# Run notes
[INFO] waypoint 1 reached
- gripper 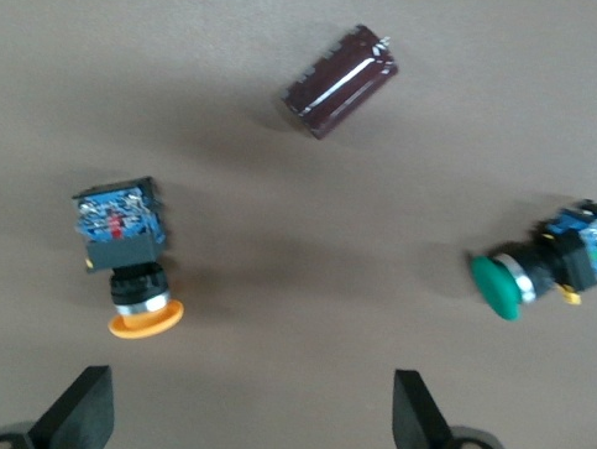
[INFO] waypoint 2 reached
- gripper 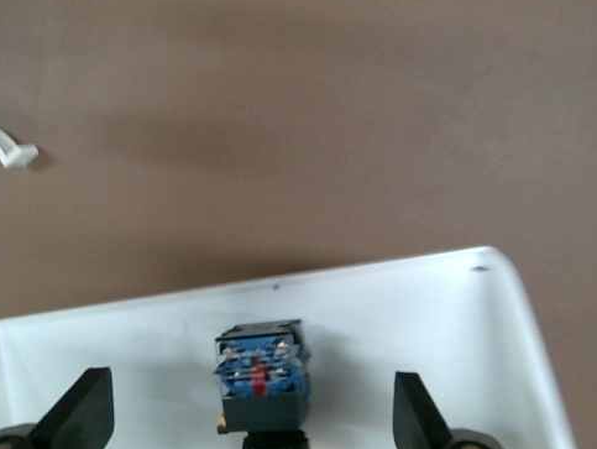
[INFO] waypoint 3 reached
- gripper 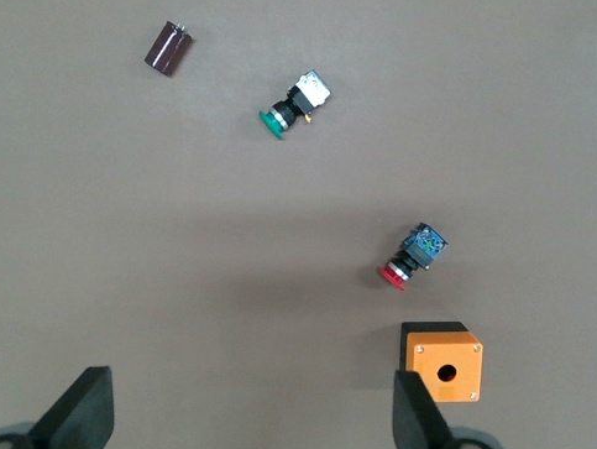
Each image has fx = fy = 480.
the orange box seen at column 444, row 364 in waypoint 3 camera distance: 54.4 cm
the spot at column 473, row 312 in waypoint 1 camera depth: 29.0 cm
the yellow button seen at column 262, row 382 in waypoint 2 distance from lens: 19.9 cm
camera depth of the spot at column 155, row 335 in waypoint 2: 23.7 cm
